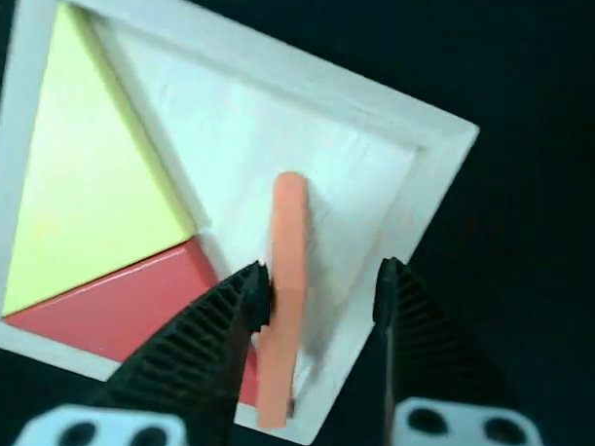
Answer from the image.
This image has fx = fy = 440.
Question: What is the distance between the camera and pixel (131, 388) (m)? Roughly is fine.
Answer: Around 0.08m.

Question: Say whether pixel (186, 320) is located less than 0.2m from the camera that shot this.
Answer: Yes.

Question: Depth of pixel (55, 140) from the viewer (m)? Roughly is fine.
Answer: Around 0.13m.

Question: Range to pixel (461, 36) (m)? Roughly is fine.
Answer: Around 0.12m.

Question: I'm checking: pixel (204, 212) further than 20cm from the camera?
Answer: No.

